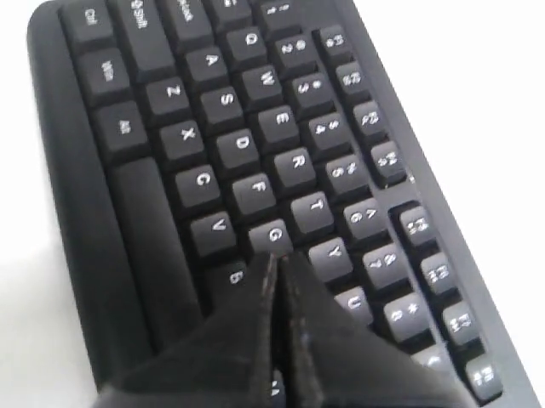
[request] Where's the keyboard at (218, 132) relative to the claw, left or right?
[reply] left
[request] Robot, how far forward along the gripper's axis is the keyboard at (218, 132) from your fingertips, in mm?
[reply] 60
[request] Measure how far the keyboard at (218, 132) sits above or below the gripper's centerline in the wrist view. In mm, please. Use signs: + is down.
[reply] -36
